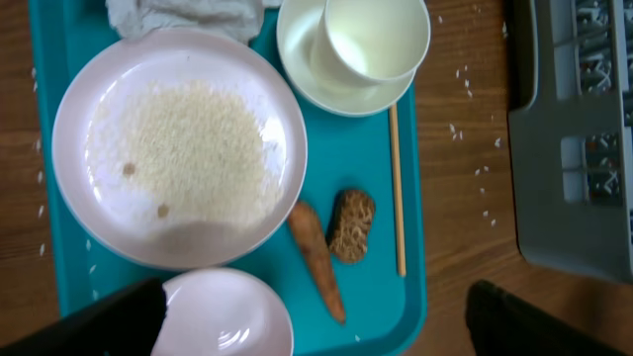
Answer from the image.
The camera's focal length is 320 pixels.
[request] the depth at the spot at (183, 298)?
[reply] The depth is 0.263 m.
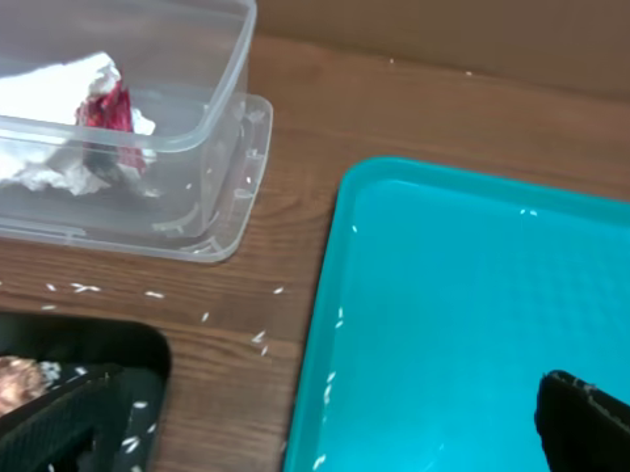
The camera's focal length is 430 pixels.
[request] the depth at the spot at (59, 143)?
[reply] The depth is 0.230 m.
